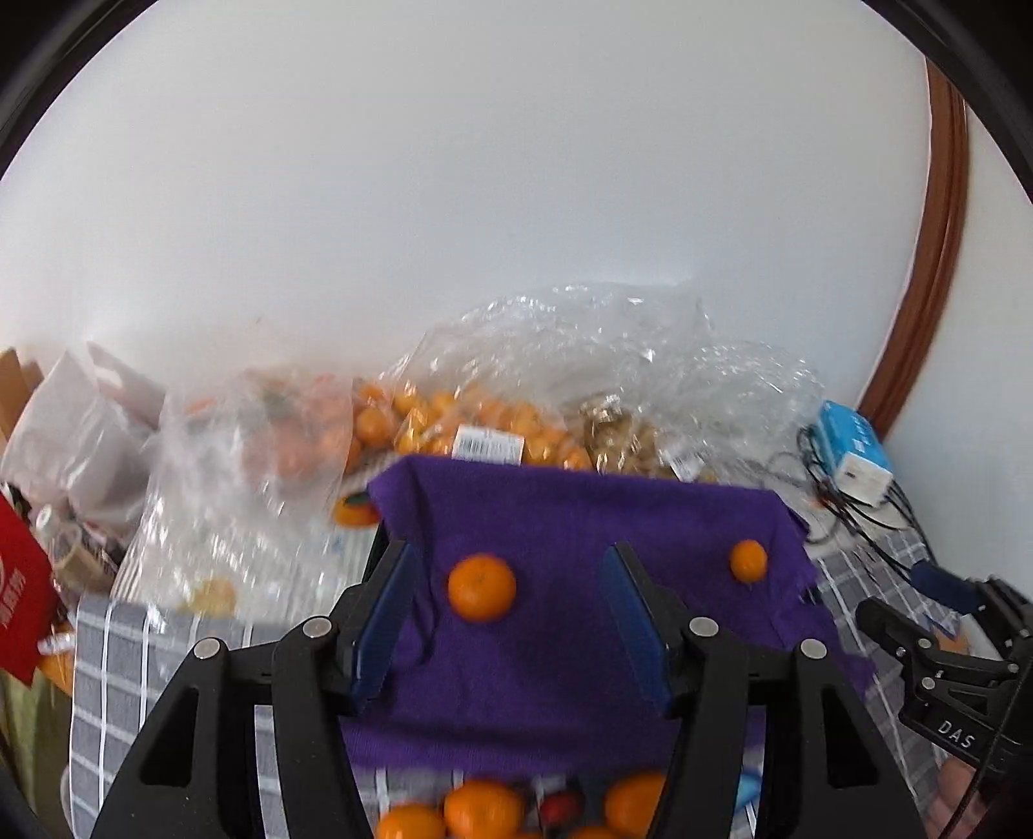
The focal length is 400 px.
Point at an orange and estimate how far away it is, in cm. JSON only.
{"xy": [482, 584], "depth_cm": 22.1}
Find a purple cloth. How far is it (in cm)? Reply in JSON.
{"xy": [536, 692], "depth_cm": 19.7}
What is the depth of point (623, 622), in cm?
8.8
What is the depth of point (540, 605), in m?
0.243
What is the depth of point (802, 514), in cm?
33.3
